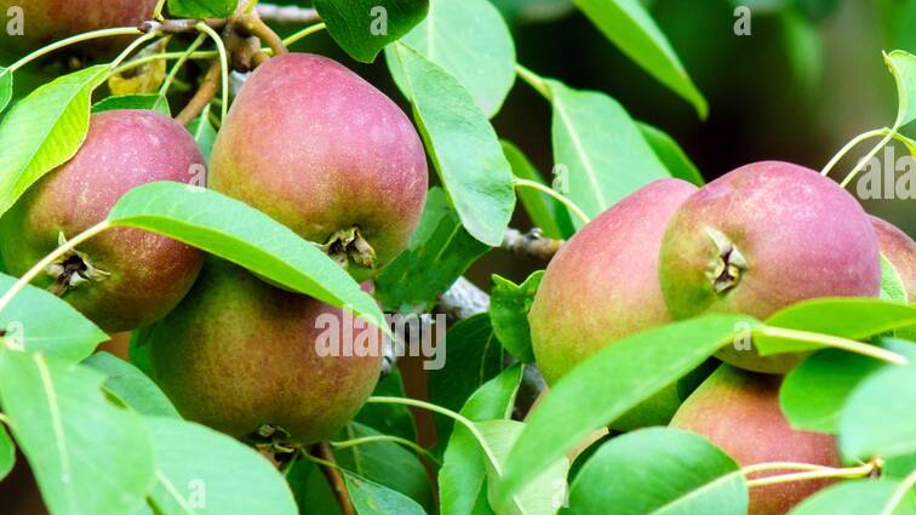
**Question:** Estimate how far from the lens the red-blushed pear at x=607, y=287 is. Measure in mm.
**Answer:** About 655 millimetres from the camera.

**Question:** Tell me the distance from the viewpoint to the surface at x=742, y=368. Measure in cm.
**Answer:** I'd estimate 63.1 centimetres.

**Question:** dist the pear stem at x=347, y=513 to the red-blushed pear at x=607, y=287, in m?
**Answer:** Around 0.123 metres, point to point.

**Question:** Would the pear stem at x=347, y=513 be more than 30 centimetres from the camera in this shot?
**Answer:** yes

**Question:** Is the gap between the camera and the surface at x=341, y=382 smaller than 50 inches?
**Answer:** yes

